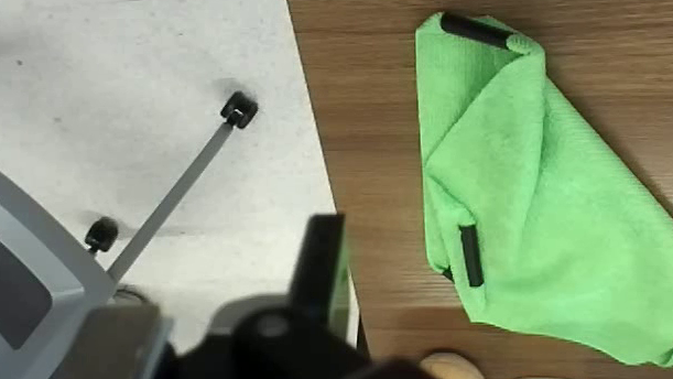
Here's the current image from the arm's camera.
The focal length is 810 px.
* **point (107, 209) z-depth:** 1.78m
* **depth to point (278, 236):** 1.70m
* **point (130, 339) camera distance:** 0.11m
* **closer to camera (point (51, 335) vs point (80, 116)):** point (51, 335)
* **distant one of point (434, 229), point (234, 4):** point (234, 4)
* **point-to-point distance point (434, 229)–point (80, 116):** 1.22m
